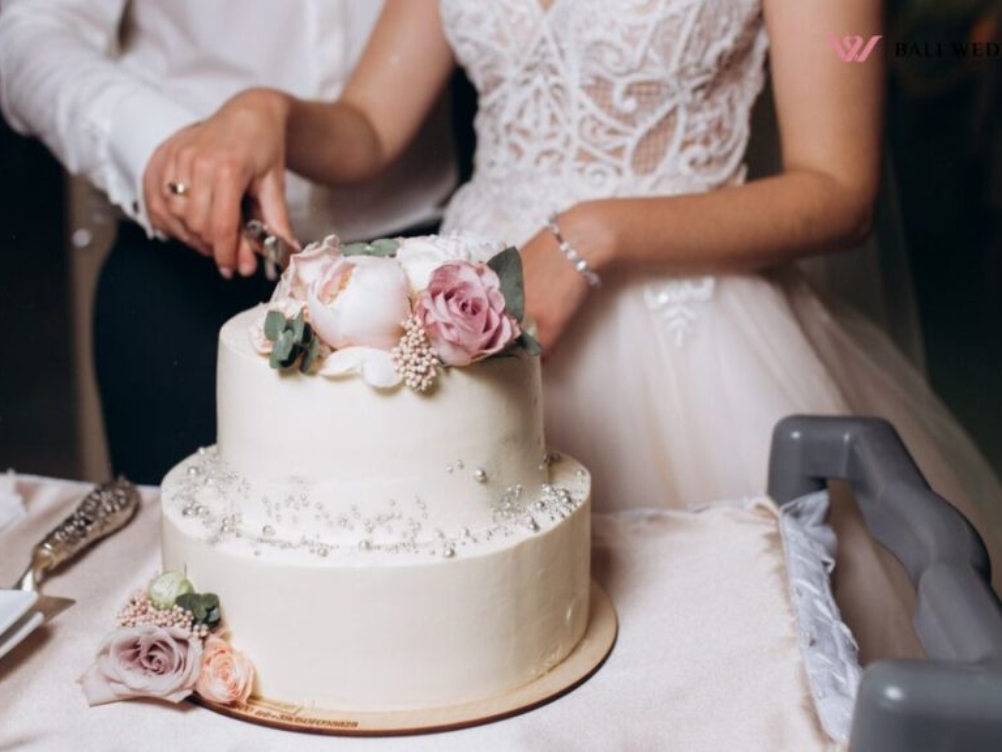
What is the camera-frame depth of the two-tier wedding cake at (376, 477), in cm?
86.0
